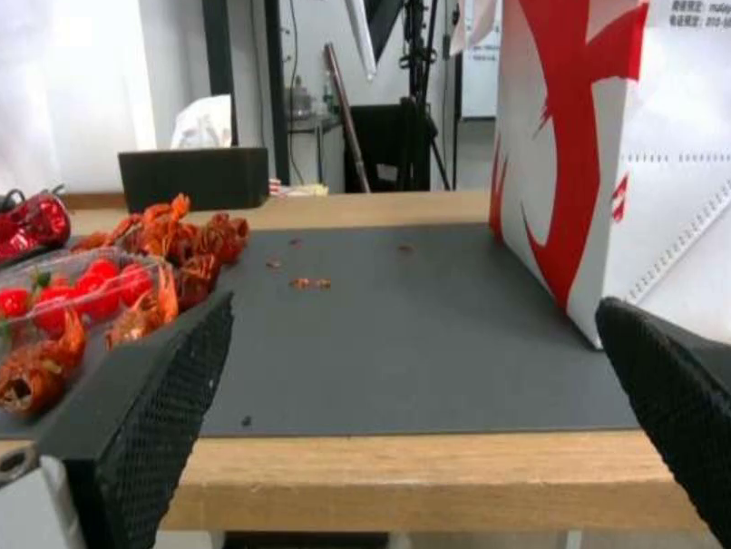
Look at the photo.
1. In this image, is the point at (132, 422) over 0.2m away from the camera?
No
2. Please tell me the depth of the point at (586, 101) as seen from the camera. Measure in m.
Around 0.289m
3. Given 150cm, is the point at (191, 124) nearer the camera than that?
Yes
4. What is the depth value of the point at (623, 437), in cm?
Around 21.8cm
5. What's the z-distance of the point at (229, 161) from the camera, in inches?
Around 29.9in
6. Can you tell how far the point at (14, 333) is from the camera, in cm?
Around 30.2cm
